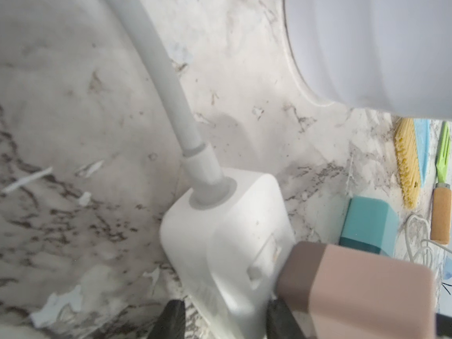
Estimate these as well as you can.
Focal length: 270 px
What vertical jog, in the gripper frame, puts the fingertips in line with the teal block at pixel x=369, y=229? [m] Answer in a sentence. In the gripper's own frame, the vertical correction needed to align with the teal block at pixel x=369, y=229 is 0.036 m down.
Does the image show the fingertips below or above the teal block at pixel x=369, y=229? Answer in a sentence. In the image, the fingertips are below the teal block at pixel x=369, y=229.
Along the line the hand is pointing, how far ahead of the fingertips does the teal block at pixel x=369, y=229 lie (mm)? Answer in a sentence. Only counting the approach direction, the teal block at pixel x=369, y=229 is forward of the fingertip plane by 83 mm.
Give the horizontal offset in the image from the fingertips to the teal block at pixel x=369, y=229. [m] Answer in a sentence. Centering the tool tip on the teal block at pixel x=369, y=229 calls for a sideways translation of 0.103 m right.
